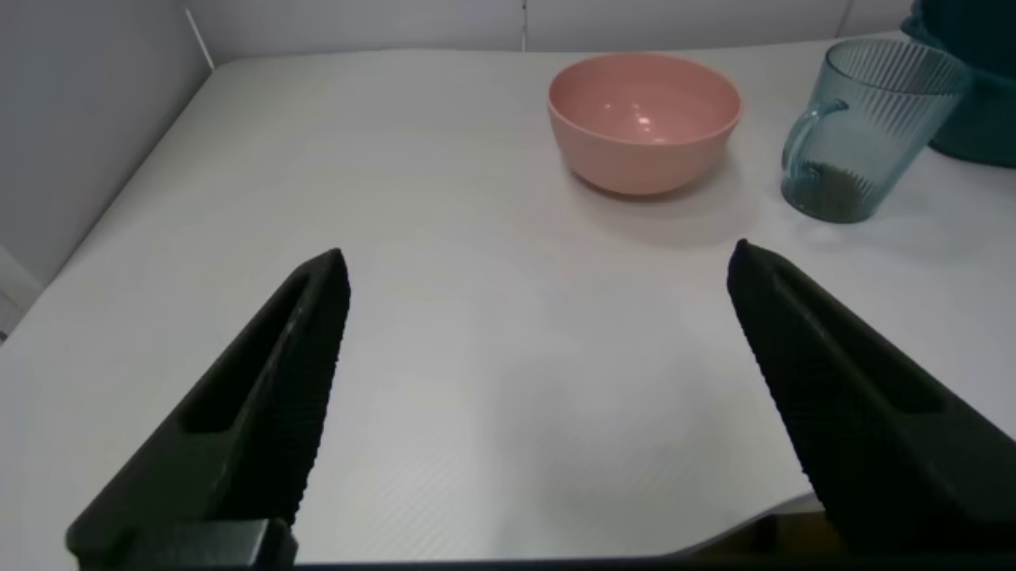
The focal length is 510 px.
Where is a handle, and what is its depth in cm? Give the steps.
Location: (823, 108)
Edge pixels: (784, 168), (830, 102)
Apparent span = √((830 − 784)² + (168 − 102)²) = 80 px
True span ≈ 5.2 cm
Depth = focal length × true span ÷ apparent span = 510 × 5.2 ÷ 80 = 33.1 cm
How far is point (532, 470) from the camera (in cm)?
26.0
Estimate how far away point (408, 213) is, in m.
0.41
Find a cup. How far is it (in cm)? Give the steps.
Location: (834, 167)
Edge pixels: (814, 87), (912, 160)
Apparent span = √((912 − 814)² + (160 − 87)²) = 122 px
True span ≈ 8.2 cm
Depth = focal length × true span ÷ apparent span = 510 × 8.2 ÷ 122 = 34.3 cm
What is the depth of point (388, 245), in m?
0.38
